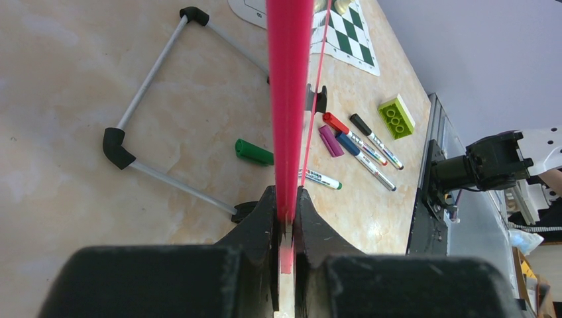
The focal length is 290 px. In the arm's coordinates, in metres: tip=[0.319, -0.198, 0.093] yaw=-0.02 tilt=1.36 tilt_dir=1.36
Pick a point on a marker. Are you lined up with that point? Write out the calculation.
Marker: pixel (329, 117)
Where the gripper would land if it went straight down: (207, 221)
Offset right in the image ≈ 0.139 m
Offset up in the image ≈ 0.145 m
Image right, in the arm's axes = (cos(yaw), sin(yaw)) = (cos(-0.02), sin(-0.02)) = (1.000, -0.020)
Image up, in the arm's axes = (-sin(yaw), cos(yaw)) = (0.020, 1.000)
Move = offset right · image right + offset up · image up = 0.139 · (1.000, -0.020) + 0.145 · (0.020, 1.000) = (0.142, 0.142) m
Target = tip + move = (0.319, -0.198) + (0.142, 0.142) = (0.461, -0.056) m
Length of the move = √(0.142² + 0.142²) = 0.201 m
Lined up (within 0.02 m)? 0.201 ≥ 0.02, so no
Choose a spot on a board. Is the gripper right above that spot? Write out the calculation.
Board: pixel (348, 39)
Where the gripper would land if it went straight down: (207, 221)
Offset right in the image ≈ 0.209 m
Offset up in the image ≈ 0.327 m
Image right, in the arm's axes = (cos(yaw), sin(yaw)) = (cos(-0.02), sin(-0.02)) = (1.000, -0.020)
Image up, in the arm's axes = (-sin(yaw), cos(yaw)) = (0.020, 1.000)
Move = offset right · image right + offset up · image up = 0.209 · (1.000, -0.020) + 0.327 · (0.020, 1.000) = (0.216, 0.323) m
Target = tip + move = (0.319, -0.198) + (0.216, 0.323) = (0.535, 0.125) m
Length of the move = √(0.216² + 0.323²) = 0.389 m
Lined up (within 0.02 m)? 0.389 ≥ 0.02, so no
